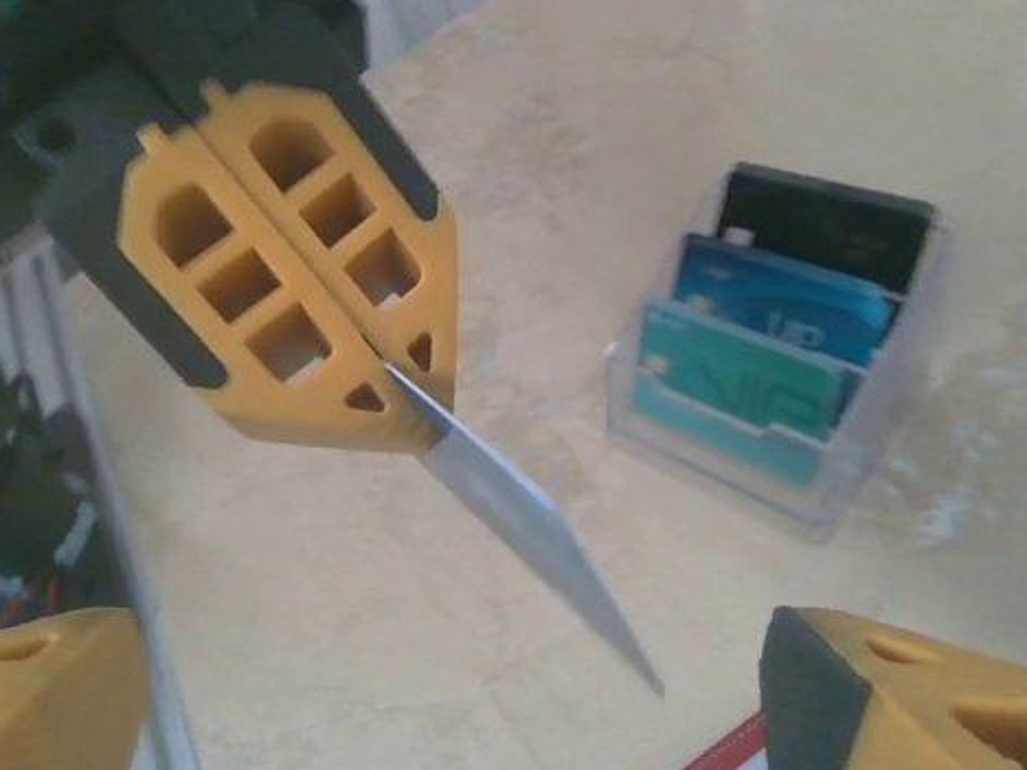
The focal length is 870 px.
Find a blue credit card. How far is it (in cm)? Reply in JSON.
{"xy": [821, 310], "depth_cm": 34.4}
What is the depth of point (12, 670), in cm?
7.6
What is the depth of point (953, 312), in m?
0.38
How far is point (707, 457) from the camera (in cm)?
37.6
